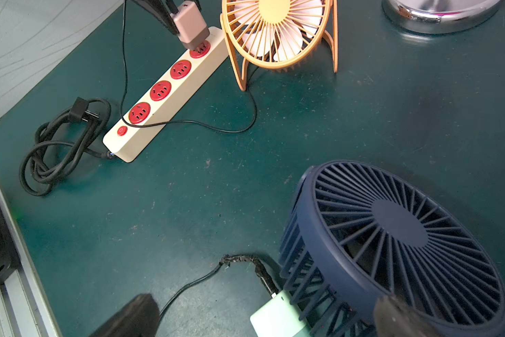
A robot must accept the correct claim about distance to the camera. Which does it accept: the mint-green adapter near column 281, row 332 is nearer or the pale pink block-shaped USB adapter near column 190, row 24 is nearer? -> the mint-green adapter is nearer
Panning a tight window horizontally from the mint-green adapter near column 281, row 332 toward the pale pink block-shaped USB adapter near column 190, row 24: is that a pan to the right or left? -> left
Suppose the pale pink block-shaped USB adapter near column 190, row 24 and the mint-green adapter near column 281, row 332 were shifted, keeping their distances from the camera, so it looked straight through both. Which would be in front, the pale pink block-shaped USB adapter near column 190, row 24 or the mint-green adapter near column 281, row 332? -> the mint-green adapter
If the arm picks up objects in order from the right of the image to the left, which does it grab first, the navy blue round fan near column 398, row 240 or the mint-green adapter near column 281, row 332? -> the navy blue round fan
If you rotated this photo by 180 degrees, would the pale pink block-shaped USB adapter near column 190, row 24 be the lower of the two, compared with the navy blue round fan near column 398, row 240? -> yes
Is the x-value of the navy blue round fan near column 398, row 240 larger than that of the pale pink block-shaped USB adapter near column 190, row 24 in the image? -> yes
